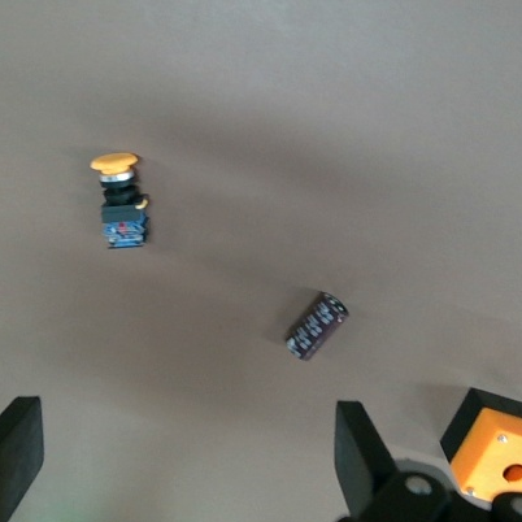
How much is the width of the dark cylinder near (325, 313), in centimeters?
3.0 cm.
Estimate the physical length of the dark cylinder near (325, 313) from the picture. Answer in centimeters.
6.6 cm.
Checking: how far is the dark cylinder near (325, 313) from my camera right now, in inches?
18.2 in.
